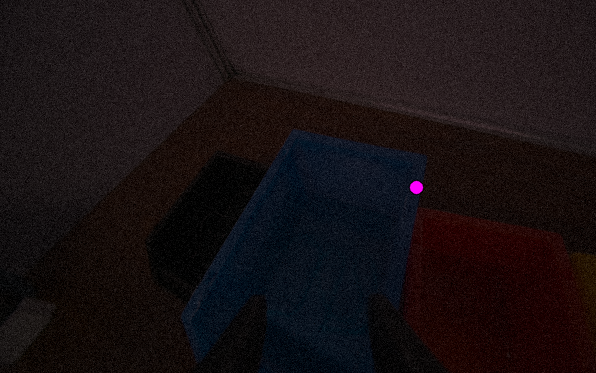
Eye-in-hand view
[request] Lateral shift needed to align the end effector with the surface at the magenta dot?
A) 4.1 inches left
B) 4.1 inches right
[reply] B
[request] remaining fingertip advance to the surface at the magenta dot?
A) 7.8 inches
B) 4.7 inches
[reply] B
